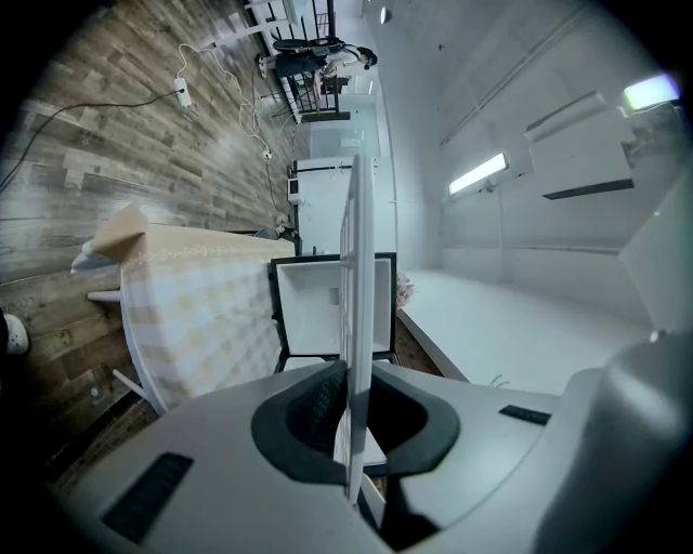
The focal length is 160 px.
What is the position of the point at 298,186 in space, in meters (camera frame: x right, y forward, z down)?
(-0.961, 2.841, -1.738)

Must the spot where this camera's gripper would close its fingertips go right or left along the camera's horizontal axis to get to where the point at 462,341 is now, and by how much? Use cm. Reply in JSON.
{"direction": "right", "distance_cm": 49.6}

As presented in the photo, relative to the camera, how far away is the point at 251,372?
0.40 metres

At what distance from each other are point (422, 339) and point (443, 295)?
0.73 meters

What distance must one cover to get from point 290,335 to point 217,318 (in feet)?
1.21

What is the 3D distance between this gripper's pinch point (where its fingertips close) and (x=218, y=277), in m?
0.37

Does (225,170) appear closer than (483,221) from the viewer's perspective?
Yes

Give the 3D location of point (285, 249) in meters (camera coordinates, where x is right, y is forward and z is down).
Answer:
(-0.294, 0.731, -0.129)

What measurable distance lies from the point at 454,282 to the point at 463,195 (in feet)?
5.28

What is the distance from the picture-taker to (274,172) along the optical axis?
214.4 centimetres

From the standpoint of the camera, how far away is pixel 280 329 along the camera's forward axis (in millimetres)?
618

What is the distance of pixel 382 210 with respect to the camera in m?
3.01

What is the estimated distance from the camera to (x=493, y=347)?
1.700ft

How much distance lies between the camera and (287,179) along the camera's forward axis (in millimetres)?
2671

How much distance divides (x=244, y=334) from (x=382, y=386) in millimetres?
457

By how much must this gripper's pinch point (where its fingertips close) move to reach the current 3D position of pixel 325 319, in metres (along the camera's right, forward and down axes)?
(-0.120, 0.668, 0.154)

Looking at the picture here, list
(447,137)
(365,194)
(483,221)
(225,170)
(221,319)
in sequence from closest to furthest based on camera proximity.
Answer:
1. (365,194)
2. (221,319)
3. (225,170)
4. (483,221)
5. (447,137)

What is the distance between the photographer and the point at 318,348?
646mm

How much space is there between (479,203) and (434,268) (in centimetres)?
150.0

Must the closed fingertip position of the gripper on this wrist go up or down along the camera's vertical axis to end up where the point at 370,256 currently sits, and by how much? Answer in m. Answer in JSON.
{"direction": "up", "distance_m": 0.063}

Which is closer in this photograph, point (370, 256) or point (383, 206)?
point (370, 256)

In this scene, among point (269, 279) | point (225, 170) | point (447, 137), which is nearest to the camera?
point (269, 279)

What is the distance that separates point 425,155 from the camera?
8.998 ft

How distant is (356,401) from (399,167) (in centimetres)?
370.8

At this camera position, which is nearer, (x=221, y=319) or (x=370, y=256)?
(x=370, y=256)

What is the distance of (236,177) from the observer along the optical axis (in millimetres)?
1308

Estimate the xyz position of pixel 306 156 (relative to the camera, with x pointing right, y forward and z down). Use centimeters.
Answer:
(-88.1, 297.0, -256.9)
